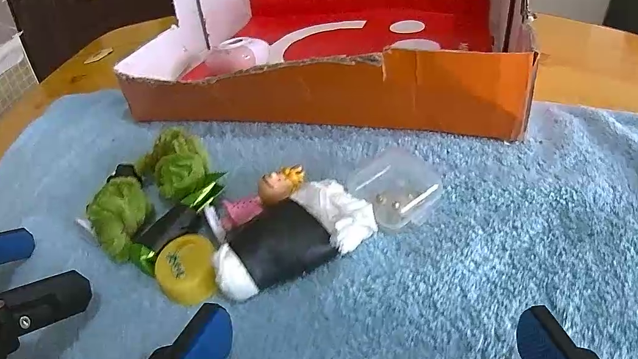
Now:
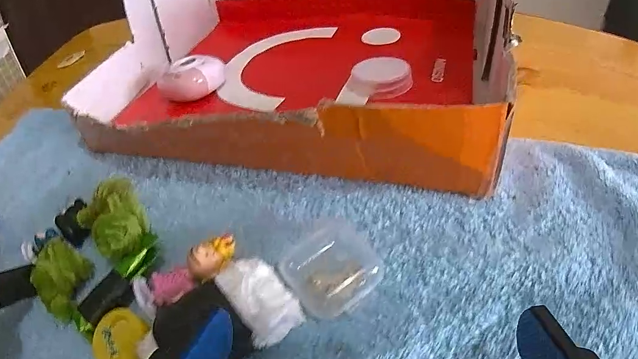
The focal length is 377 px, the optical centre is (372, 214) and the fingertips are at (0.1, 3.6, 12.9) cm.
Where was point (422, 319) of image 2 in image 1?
[479, 226]
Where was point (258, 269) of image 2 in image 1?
[331, 186]
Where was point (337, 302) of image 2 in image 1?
[403, 214]
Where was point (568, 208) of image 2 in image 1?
[587, 150]
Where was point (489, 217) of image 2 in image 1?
[522, 155]
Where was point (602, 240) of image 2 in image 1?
[619, 173]
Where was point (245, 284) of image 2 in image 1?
[323, 195]
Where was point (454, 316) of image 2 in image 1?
[505, 225]
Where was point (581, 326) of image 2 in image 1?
[613, 233]
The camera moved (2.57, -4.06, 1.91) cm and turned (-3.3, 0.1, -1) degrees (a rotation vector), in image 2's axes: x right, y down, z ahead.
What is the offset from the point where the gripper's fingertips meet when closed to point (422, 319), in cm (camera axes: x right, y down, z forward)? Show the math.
Same point in image 1: (479, 226)
Lens distortion: small
Without the rotation = (479, 226) rotated by (3.3, -0.1, 1) degrees = (478, 206)
Shift in y = 206 - 319 = -113 px
Pixels from centre = 206 - 214 = -8 px
Depth = (focal length · move down - pixels from centre · move ahead) / shift = (377 · (-4.06) - (-8) · 1.91) / (-113) = (-1530.62 - (-15.28)) / (-113) = -1515.34 / (-113) = 13.4 cm
Right of the camera ≈ 1.9 cm
Down from the camera ≈ 3.9 cm
Offset = (right, down, depth) - fingertips = (1.9, 3.9, 13.4) - (0.1, 3.6, 12.9) = (1.8, 0.3, 0.5) cm
Would closing now pinch that exact spot? yes
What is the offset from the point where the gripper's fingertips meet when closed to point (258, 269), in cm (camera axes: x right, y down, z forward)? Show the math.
Same point in image 1: (331, 186)
Lens distortion: small
Without the rotation = (331, 186) rotated by (3.3, -0.1, 1) degrees = (331, 163)
Shift in y = 163 - 269 = -106 px
Pixels from centre = 163 - 214 = -51 px
Depth = (focal length · move down - pixels from centre · move ahead) / shift = (377 · (-4.06) - (-51) · 1.91) / (-106) = (-1530.62 - (-97.41)) / (-106) = -1433.21 / (-106) = 13.5 cm
Right of the camera ≈ -4.2 cm
Down from the camera ≈ 2.1 cm
Offset = (right, down, depth) - fingertips = (-4.2, 2.1, 13.5) - (0.1, 3.6, 12.9) = (-4.3, -1.5, 0.6) cm
Would closing now pinch that exact spot? maybe
